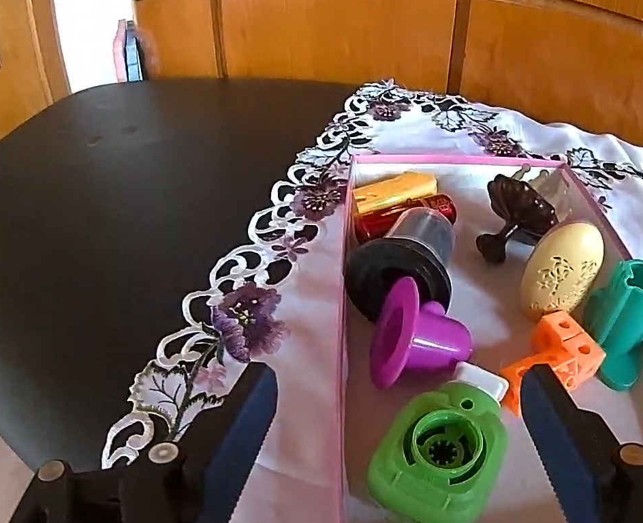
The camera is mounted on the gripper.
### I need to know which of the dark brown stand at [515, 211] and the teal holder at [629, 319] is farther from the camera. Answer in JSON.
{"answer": "dark brown stand"}

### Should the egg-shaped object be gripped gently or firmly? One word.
Gently

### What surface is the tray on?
A dark table with an embroidered white cloth

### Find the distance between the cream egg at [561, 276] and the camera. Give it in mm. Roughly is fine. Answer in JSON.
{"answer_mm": 186}

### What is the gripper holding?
The gripper doesn't appear to be holding anything; its jaws are open.

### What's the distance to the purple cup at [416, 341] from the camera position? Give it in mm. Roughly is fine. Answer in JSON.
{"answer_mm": 178}

